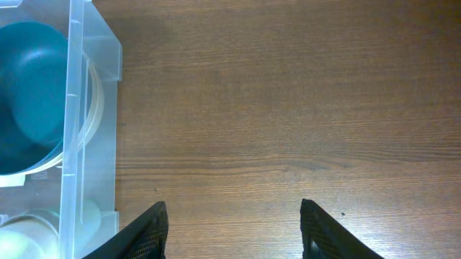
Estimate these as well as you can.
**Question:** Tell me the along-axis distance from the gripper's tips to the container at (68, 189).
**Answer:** roughly 4.2 in

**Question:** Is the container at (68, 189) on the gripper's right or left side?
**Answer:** left

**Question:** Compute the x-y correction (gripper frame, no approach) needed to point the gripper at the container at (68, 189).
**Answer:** 6.1 in to the left; 3.0 in down

